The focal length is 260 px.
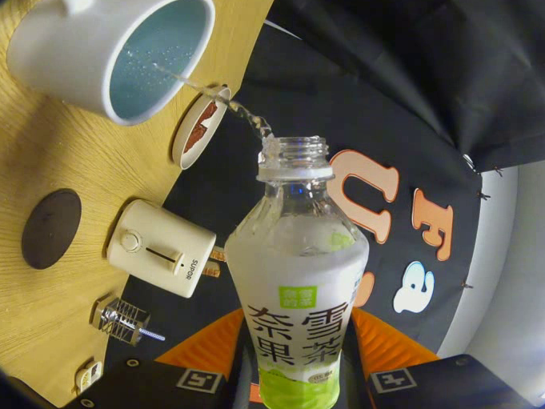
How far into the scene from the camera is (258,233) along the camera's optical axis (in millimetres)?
88

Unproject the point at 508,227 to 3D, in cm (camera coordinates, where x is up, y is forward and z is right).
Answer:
(-21.9, 134.9, 173.5)

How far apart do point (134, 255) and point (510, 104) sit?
1.34 metres

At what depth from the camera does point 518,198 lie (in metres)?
1.47

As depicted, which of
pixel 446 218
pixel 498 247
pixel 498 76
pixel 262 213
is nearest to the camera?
pixel 262 213

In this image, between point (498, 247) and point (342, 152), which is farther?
point (498, 247)

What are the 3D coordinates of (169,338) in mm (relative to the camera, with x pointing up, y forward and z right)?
(-379, 532, -264)

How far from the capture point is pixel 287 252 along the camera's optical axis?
81 mm

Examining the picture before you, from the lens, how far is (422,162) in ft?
3.06

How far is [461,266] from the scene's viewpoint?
3.146 ft

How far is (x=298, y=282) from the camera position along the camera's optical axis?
0.08 metres

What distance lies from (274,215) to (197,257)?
10.84 inches

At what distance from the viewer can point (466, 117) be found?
2.796 ft

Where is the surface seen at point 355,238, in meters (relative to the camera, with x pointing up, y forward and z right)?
(-0.014, 0.089, 0.029)

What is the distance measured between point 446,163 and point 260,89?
903 millimetres

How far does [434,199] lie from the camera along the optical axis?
92.6 cm

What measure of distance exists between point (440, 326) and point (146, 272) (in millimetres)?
1164

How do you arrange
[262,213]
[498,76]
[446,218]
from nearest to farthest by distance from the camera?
[262,213] < [498,76] < [446,218]

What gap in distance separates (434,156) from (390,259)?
0.59 metres

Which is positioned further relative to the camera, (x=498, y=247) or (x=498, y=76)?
(x=498, y=247)

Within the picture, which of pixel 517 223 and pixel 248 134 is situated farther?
pixel 517 223

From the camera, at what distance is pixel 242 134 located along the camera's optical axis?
69.7 cm

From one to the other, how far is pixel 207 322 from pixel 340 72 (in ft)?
3.42
